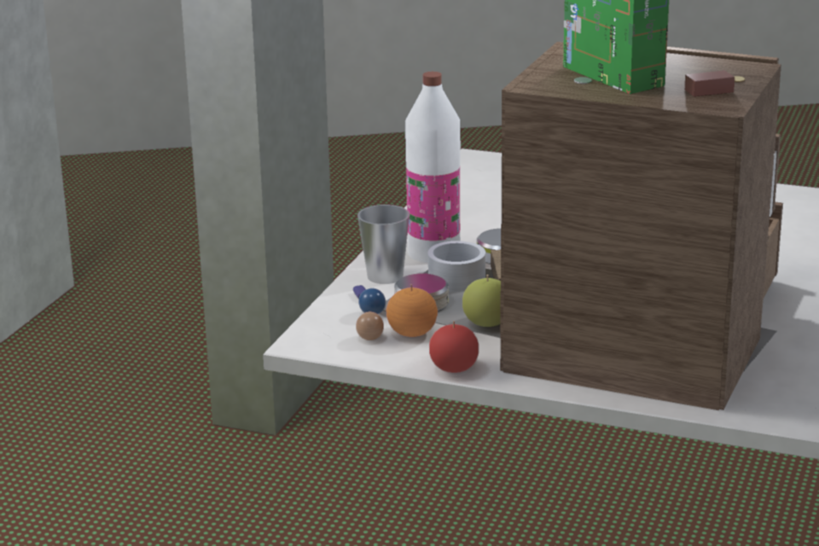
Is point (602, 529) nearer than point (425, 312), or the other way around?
point (425, 312)

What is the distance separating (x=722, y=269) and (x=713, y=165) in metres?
0.145

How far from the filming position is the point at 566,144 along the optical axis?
7.397ft

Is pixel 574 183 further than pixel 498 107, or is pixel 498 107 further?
pixel 498 107

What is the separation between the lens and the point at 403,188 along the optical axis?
5.409 metres

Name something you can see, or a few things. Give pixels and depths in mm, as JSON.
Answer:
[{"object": "bottle", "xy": [432, 170], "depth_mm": 2721}]

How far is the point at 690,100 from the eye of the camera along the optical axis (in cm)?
221.3

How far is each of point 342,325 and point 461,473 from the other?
1302 millimetres

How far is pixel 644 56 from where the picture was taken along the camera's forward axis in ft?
7.311

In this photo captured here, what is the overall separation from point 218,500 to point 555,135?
5.702 feet

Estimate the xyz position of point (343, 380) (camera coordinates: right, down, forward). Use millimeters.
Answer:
(-97, 158, 2474)

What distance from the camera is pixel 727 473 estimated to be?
3.798 meters

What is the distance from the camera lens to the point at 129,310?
4.623 meters

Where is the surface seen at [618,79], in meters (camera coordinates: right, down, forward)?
(0.279, -0.257, 2.251)

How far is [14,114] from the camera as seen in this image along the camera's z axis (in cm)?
437.0

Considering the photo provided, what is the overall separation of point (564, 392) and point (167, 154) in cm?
355.4

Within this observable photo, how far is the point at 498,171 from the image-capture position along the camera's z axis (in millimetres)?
3169
